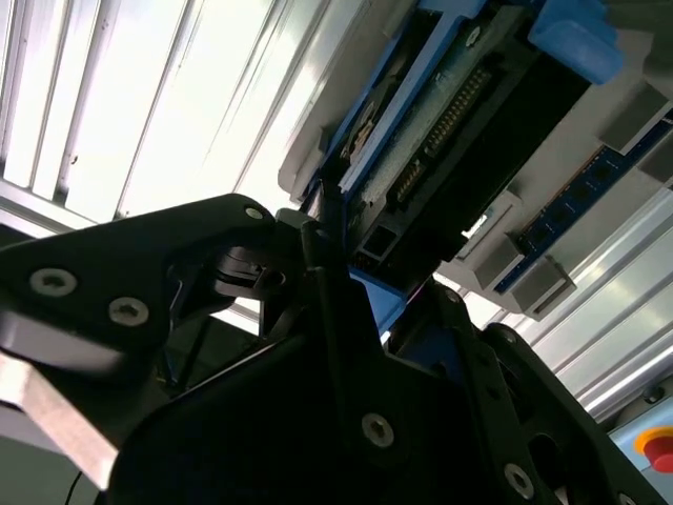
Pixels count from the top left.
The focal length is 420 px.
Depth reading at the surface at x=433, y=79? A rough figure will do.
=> 12 cm
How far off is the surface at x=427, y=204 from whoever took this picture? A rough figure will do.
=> 11 cm
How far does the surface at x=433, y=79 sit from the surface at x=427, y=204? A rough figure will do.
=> 4 cm
